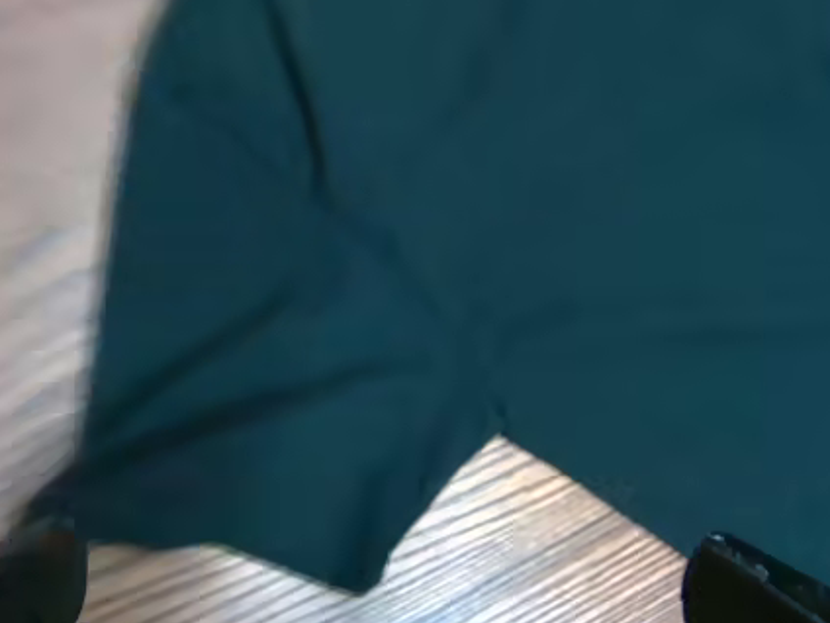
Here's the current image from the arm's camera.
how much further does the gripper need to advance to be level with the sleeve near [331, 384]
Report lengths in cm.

The sleeve near [331, 384] is 15.3 cm ahead.

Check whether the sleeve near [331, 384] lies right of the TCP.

No.

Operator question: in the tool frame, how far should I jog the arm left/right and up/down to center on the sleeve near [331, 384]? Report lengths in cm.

The gripper should go 2.3 cm to the left and 6.3 cm down.

